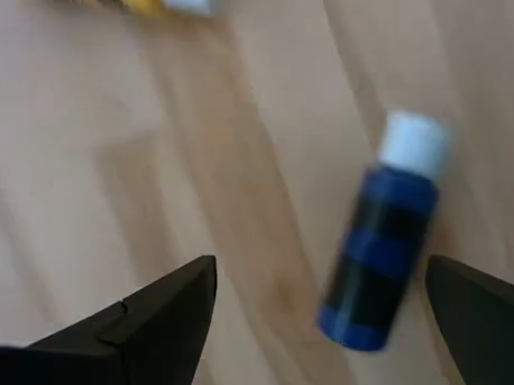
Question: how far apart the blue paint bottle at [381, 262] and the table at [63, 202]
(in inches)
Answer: 6.3 inches

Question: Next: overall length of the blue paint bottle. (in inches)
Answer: 3.9 inches

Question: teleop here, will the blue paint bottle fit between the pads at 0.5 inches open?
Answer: No

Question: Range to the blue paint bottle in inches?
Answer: 5.8 inches

